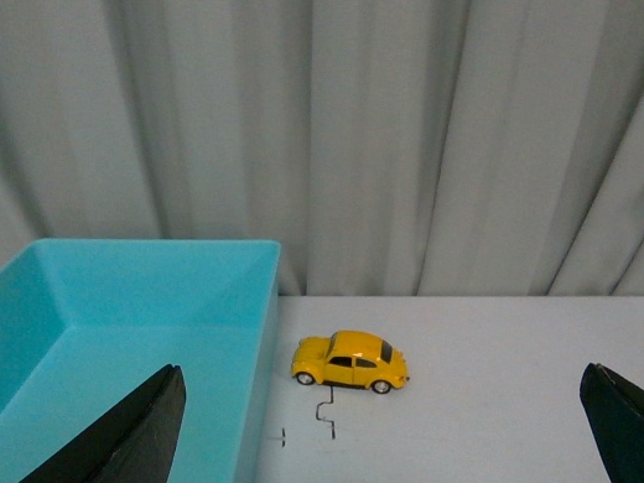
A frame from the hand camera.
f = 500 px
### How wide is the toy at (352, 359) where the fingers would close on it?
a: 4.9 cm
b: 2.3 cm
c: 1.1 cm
a: 4.9 cm

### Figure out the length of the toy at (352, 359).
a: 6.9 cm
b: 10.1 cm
b: 10.1 cm

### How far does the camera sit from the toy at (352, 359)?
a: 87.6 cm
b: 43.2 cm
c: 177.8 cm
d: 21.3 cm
b: 43.2 cm

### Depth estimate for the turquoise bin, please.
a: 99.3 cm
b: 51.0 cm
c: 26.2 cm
b: 51.0 cm

